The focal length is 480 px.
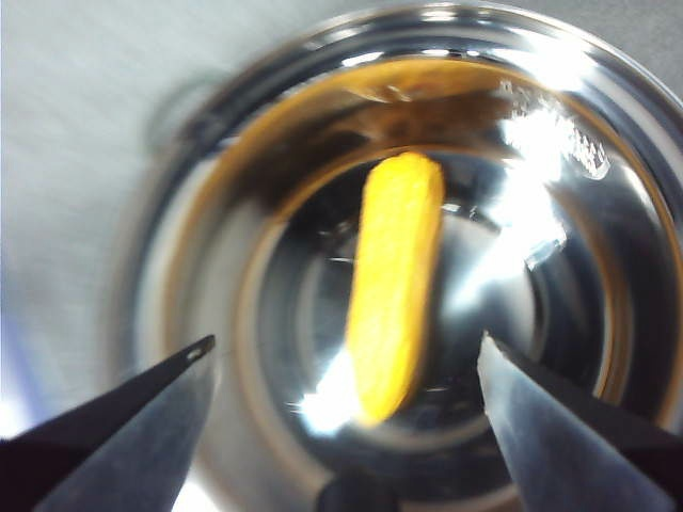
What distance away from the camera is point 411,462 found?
255mm

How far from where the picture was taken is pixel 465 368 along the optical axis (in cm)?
26.5

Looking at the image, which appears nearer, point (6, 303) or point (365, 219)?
point (365, 219)

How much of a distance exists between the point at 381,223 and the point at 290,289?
83mm

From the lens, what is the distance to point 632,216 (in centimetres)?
20.5

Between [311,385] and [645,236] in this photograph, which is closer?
[645,236]

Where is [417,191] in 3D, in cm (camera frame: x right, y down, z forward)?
(3.3, -3.0, 23.1)

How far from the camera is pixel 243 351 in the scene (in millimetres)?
272

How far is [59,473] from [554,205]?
241mm

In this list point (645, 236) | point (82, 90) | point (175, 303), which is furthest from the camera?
point (82, 90)

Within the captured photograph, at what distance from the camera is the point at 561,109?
0.681 ft

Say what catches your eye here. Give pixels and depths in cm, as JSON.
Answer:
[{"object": "corn", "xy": [397, 277], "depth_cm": 22.4}, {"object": "steamer", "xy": [630, 140], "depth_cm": 18.6}]

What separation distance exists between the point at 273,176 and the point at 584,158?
0.503 ft

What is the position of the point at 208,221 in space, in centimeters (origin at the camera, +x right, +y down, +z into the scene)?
(-7.1, -1.7, 24.1)

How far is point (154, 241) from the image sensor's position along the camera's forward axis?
21.6cm

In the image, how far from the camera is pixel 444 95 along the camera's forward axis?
0.764ft

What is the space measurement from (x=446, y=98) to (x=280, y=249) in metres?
0.12

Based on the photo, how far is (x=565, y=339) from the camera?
0.818ft
